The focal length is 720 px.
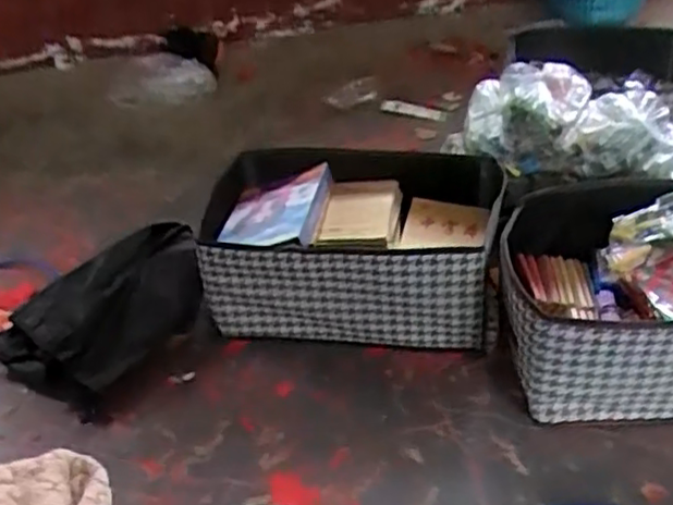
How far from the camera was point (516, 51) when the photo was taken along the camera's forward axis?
2357mm

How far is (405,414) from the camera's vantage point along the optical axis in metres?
0.977

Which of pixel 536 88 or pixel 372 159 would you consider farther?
pixel 536 88

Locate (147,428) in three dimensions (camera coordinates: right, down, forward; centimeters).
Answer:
(-25.4, 23.7, 97.1)

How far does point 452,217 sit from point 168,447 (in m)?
0.591

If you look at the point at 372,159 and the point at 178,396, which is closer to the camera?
the point at 178,396

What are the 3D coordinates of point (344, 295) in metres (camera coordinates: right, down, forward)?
(0.012, 0.062, 1.036)

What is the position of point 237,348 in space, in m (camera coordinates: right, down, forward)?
(-0.149, 0.146, 1.090)

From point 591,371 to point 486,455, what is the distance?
17.0 centimetres

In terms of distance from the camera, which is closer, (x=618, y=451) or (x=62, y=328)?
(x=618, y=451)

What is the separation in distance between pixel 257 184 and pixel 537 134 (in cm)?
55.7

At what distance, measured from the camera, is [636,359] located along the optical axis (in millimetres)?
891

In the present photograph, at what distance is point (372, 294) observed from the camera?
3.394 ft

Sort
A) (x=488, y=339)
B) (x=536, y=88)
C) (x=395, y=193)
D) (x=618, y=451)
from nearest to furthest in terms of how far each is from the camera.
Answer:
(x=618, y=451) → (x=488, y=339) → (x=395, y=193) → (x=536, y=88)

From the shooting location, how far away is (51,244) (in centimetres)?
137.8

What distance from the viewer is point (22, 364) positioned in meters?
1.048

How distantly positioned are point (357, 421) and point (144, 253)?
0.452 meters

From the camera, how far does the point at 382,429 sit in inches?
37.79

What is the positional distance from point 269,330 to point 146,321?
0.198 metres

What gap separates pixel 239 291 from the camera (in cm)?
104.4

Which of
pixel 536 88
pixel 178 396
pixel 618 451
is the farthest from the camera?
pixel 536 88

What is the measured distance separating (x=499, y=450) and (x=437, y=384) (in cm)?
13.6

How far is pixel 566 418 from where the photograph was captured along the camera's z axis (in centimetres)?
96.0
